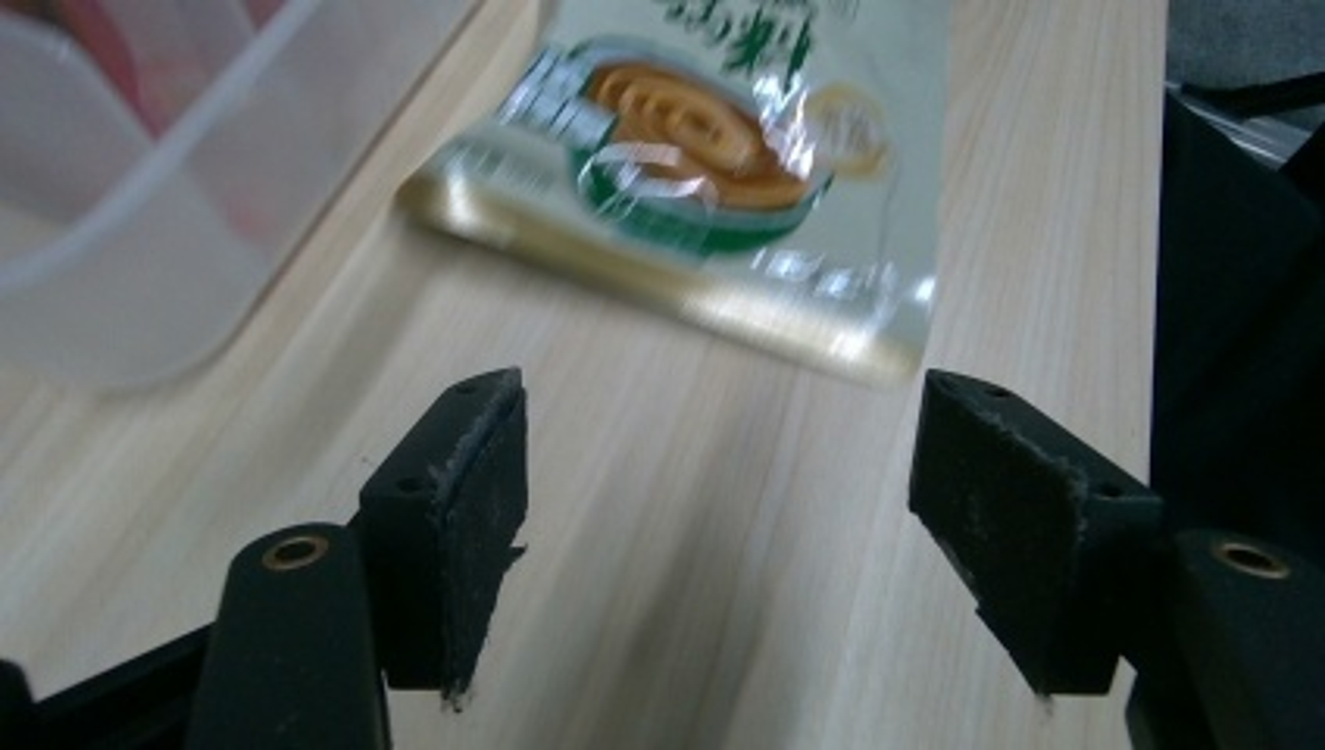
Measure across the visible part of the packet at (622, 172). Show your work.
True size ~ 13.2 cm
Endpoints: (428, 160), (936, 192)
Apparent size = sqrt((936 - 428)**2 + (192 - 160)**2) = 509 px
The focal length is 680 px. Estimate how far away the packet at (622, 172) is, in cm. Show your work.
Distance = focal length * true size / apparent size = 680 * 13.2 / 509 = 17.6 cm
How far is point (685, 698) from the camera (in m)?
0.125
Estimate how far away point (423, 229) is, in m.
0.159
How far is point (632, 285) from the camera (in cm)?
15.9
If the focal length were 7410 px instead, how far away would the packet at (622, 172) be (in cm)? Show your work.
Distance = focal length * true size / apparent size = 7410 * 13.2 / 509 = 192.2 cm
